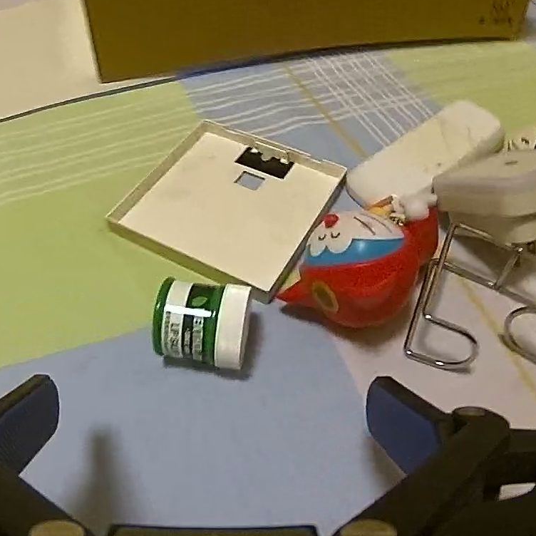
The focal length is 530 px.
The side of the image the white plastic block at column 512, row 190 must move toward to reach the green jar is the left.
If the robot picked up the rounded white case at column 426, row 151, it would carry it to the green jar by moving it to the left in the frame.
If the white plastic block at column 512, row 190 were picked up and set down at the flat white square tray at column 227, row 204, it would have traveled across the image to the left.
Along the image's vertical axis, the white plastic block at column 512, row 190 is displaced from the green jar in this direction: up.
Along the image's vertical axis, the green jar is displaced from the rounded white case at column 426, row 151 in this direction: down.
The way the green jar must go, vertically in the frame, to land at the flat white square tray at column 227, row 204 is up.
